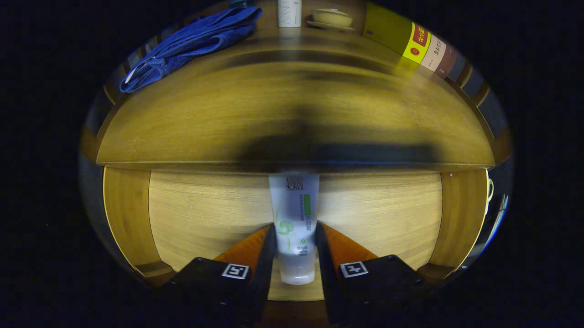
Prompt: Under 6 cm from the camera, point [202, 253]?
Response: nope

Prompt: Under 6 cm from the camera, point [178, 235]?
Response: nope

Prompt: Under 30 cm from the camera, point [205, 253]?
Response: yep

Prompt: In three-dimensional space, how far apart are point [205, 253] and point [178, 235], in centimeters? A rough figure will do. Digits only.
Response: 5

